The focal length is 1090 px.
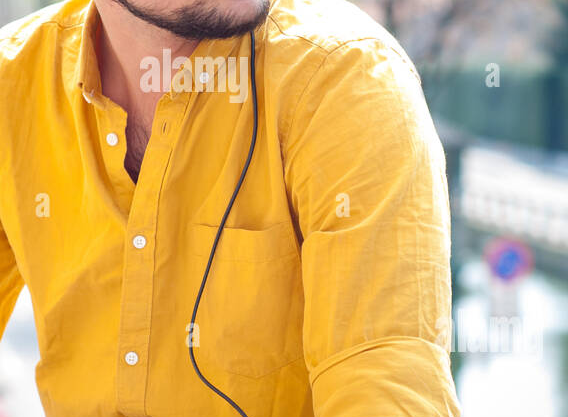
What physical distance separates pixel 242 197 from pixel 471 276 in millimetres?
11401

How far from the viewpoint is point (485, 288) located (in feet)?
38.0

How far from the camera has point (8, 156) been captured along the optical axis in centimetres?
105

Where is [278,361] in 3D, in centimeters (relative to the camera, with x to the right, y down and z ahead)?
(-1, 13, 96)

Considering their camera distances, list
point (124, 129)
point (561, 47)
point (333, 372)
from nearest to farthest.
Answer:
point (333, 372)
point (124, 129)
point (561, 47)

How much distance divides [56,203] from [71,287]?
0.10m

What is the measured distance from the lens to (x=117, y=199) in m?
1.03

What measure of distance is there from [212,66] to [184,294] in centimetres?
21

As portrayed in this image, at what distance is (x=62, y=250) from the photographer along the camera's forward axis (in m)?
1.04

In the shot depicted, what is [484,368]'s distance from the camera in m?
10.2

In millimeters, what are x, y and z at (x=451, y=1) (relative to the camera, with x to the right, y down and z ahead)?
(1128, -1398, 7411)

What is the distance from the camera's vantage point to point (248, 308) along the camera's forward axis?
0.94 metres

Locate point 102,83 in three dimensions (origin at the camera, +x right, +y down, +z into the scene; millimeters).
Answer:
(-185, -127, 1098)

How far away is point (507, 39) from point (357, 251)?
55.7ft

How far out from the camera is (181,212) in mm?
994

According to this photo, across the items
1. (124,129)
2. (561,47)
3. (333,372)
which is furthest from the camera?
(561,47)

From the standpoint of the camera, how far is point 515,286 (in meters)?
5.81

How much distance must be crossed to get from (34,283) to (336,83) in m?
0.35

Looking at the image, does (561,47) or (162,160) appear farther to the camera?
(561,47)

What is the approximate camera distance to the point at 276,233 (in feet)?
3.10

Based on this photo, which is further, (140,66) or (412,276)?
(140,66)

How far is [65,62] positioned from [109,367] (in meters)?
0.32
